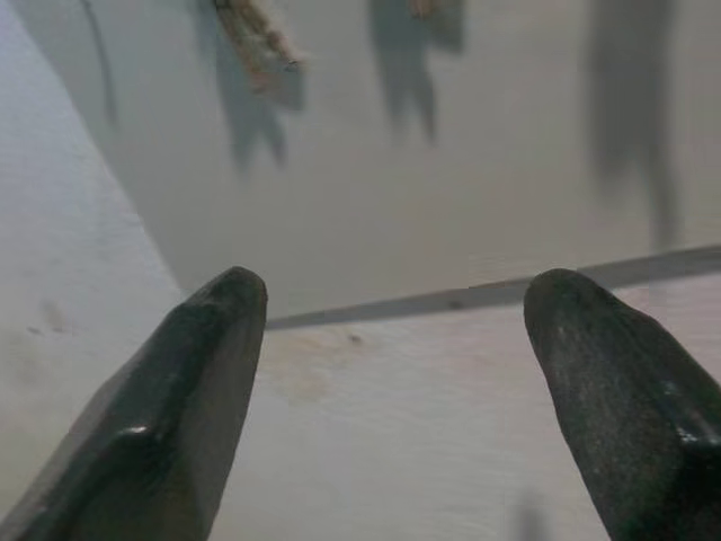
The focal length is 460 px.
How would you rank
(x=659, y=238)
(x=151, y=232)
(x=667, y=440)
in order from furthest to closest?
(x=151, y=232) > (x=659, y=238) > (x=667, y=440)

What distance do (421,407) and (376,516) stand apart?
0.10 m

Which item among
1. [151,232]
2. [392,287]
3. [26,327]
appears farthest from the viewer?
[26,327]

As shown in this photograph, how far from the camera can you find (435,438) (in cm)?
20.8

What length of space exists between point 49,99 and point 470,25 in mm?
188

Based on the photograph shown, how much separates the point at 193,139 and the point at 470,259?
0.12 meters

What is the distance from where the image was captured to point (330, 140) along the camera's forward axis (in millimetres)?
155

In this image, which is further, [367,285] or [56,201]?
[56,201]

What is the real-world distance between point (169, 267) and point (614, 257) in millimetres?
192

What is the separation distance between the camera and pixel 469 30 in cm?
12.3

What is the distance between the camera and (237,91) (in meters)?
0.16

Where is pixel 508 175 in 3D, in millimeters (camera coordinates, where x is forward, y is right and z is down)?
(137, 45, -27)

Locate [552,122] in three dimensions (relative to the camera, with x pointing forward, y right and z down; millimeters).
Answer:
(125, 53, -39)

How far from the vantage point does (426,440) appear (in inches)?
8.33

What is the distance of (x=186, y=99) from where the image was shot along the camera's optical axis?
6.80 inches

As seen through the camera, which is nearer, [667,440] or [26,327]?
[667,440]

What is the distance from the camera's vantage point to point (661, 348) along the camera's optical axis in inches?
2.62

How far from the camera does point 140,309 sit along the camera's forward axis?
258mm

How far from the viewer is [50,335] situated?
0.32 m

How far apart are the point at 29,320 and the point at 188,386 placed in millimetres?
336

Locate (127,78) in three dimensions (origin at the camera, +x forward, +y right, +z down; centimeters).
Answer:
(18.0, -8.9, -7.3)

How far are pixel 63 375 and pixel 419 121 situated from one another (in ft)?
1.10

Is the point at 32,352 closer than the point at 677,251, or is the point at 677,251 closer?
the point at 677,251
